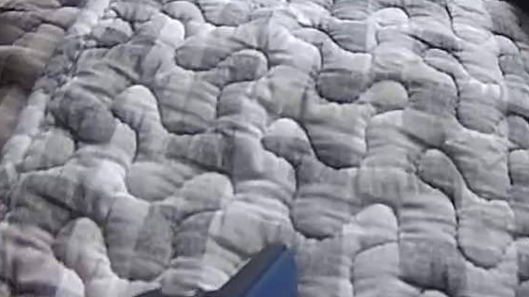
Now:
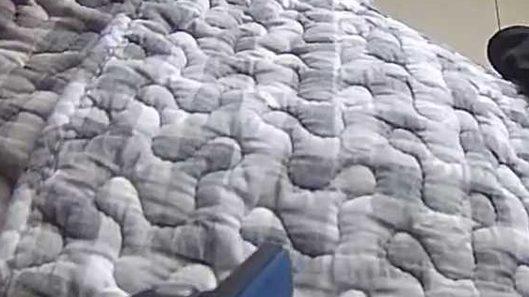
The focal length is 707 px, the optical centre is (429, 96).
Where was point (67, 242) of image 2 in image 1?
[78, 145]
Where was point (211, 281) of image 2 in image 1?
[227, 189]
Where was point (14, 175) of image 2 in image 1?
[30, 83]
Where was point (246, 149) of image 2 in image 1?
[272, 61]
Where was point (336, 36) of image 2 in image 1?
out of view
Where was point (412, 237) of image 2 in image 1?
[444, 154]
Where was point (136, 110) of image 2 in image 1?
[161, 22]
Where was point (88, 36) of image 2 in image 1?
out of view
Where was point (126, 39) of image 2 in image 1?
out of view
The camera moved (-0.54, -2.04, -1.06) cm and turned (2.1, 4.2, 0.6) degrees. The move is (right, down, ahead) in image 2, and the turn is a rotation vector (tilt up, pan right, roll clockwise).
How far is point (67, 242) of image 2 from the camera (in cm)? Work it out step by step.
Same point in image 1: (78, 145)
Lens distortion: too large to triangulate
Estimated depth ≈ 18.0 cm
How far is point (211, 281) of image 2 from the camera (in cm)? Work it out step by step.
Same point in image 1: (227, 189)
Lens distortion: too large to triangulate
Estimated depth ≈ 19.1 cm
